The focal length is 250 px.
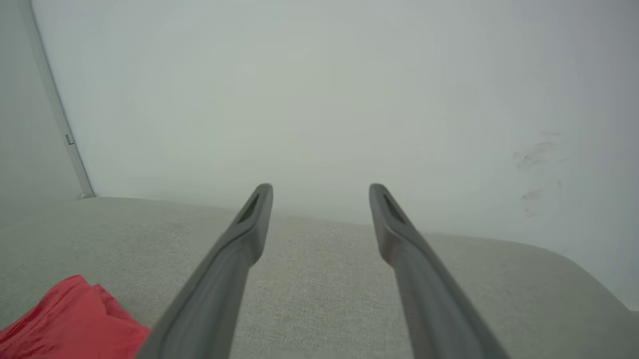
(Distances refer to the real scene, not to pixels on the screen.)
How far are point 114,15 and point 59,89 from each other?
0.381 m

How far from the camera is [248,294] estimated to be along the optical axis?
11.66 inches

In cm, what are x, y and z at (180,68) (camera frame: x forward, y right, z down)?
(66.1, -37.7, -29.5)

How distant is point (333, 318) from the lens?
267mm

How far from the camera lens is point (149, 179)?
82.7 cm

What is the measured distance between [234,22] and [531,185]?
79.4 centimetres

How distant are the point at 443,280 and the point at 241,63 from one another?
67.3 centimetres

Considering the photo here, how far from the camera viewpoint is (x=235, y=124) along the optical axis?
0.674 metres

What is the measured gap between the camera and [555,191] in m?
0.534

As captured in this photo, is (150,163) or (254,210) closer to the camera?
(254,210)

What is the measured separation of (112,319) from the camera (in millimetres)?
218

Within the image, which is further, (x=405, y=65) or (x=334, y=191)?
(x=334, y=191)

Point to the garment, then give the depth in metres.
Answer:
[64,318], 0.210 metres

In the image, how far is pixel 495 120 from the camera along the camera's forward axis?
518 mm

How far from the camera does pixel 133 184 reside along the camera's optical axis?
85.7 centimetres

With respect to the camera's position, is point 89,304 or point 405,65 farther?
point 405,65

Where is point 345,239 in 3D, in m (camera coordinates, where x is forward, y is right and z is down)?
(0.419, 0.047, 0.108)

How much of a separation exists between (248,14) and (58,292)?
616mm
